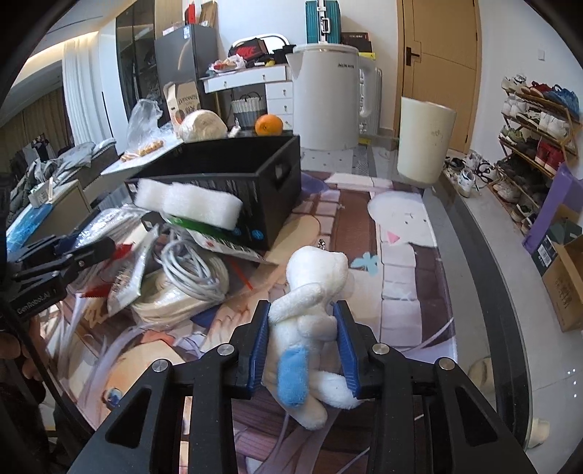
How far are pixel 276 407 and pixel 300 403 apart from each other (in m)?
0.052

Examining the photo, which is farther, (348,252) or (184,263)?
(348,252)

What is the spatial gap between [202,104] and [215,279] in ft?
7.877

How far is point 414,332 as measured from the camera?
5.41 inches

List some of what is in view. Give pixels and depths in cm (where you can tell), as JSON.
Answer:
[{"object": "coiled grey cable", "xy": [192, 269]}, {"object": "bagged cream cord", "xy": [171, 306]}, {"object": "shoe rack", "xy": [536, 120]}, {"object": "cream round bin", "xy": [424, 142], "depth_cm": 24.3}]

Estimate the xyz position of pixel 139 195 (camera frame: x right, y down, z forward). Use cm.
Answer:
(-13.4, -4.7, 14.3)

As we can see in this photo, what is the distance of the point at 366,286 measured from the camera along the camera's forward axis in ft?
0.557

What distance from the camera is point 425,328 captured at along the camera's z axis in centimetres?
13.9

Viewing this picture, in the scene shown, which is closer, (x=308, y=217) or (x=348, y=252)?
(x=348, y=252)

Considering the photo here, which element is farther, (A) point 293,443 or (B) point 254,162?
(B) point 254,162

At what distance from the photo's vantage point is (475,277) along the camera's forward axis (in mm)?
171

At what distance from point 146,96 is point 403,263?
10.311ft

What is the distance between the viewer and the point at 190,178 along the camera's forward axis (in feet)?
0.536

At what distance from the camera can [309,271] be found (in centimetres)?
12.5

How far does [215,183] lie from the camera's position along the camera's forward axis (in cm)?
16.3

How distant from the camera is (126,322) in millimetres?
142

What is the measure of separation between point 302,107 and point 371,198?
25.7 cm

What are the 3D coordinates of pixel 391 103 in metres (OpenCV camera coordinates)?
(0.914, -1.528, 1.792)
